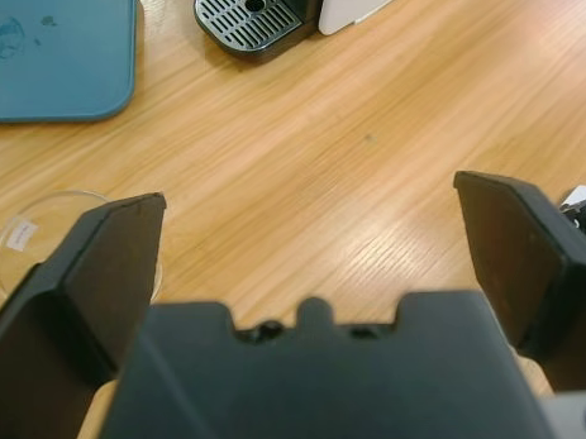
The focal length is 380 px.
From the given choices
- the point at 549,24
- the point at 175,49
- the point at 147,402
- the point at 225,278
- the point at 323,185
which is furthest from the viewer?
the point at 549,24

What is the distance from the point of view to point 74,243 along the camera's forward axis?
0.271 feet

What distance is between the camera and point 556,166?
0.36 metres

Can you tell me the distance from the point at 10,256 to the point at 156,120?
151mm

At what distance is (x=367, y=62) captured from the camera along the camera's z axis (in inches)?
14.75

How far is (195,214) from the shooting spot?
30.8cm

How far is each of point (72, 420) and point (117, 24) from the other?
369 millimetres

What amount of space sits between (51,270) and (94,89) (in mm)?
306

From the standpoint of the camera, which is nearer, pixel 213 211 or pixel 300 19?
pixel 213 211

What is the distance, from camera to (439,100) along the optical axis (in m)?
0.37

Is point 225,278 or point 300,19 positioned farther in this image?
point 300,19

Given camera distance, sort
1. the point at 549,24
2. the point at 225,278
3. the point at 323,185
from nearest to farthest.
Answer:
the point at 225,278
the point at 323,185
the point at 549,24

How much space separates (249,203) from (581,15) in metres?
0.46

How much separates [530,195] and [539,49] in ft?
1.41

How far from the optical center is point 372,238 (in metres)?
0.32

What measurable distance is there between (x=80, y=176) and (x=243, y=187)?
0.13 metres

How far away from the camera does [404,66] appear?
37.9 centimetres

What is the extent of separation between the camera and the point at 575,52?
41.3 cm

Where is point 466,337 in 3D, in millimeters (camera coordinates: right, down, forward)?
(24, 16, 51)

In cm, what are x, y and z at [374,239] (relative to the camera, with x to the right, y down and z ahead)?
(7.0, 1.7, 32.0)

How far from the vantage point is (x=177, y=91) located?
0.34 meters

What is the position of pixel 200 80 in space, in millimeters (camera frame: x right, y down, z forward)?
(-84, -127, 346)

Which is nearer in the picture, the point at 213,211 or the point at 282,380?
the point at 282,380
